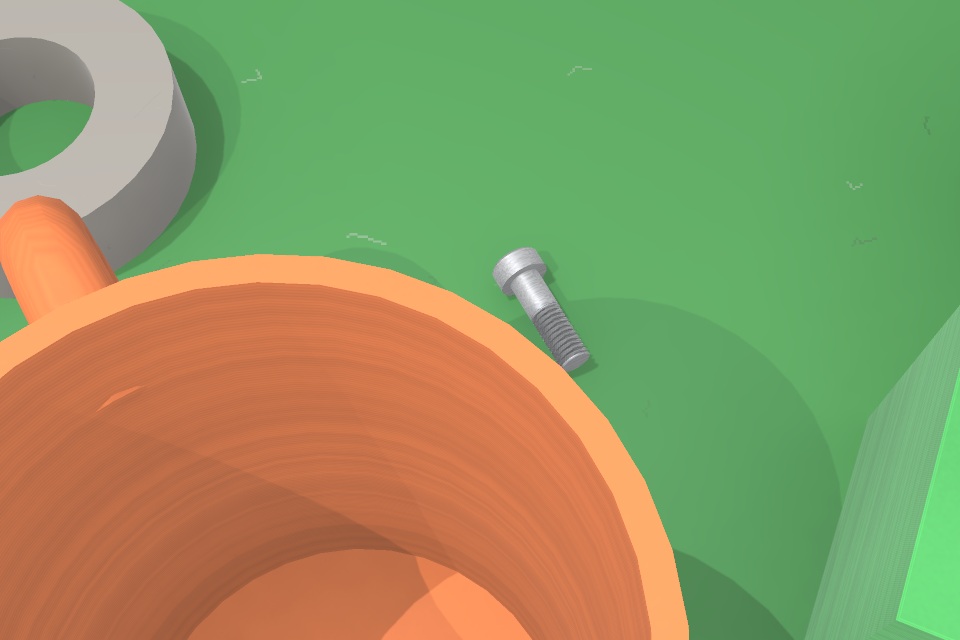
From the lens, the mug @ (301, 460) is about 15 centimetres away.
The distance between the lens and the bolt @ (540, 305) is 20 centimetres.
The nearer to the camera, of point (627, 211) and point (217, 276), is point (217, 276).
